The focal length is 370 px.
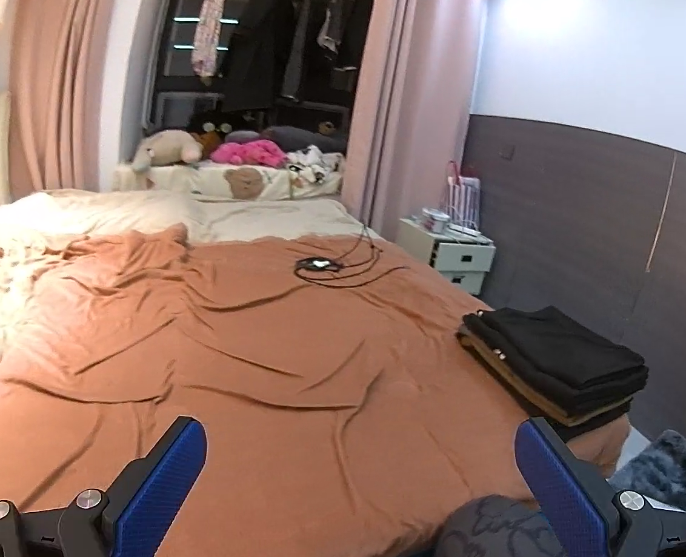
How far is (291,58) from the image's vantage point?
6.147ft

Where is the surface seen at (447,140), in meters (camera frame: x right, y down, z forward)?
(0.584, -0.797, 1.960)

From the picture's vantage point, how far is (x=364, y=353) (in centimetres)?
69.7

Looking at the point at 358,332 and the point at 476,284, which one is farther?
the point at 476,284

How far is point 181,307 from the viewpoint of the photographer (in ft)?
2.533

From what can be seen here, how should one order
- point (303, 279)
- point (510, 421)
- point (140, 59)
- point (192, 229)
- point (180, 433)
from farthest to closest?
point (140, 59) → point (192, 229) → point (303, 279) → point (510, 421) → point (180, 433)

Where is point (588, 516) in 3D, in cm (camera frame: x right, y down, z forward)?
(5.6, 5.3, 5.8)

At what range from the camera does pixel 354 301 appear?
2.951 feet

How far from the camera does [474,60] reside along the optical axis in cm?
185.8

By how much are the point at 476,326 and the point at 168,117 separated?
96.81 inches

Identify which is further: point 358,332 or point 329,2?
point 329,2

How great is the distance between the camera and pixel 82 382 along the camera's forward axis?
0.488 meters

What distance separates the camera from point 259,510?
352mm

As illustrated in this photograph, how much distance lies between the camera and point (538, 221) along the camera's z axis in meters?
1.645

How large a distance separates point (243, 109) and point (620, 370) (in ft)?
6.954

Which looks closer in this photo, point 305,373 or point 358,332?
point 305,373

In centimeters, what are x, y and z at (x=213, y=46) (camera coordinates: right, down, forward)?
(-72.3, -130.1, 168.4)

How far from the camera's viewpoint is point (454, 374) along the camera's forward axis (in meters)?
0.660

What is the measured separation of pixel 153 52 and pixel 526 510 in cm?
278.3

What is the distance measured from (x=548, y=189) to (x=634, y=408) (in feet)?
3.577

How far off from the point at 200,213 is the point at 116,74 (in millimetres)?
924

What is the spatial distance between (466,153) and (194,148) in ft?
5.021

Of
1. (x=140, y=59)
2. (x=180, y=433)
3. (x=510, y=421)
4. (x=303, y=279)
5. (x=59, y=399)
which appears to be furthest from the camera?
(x=140, y=59)
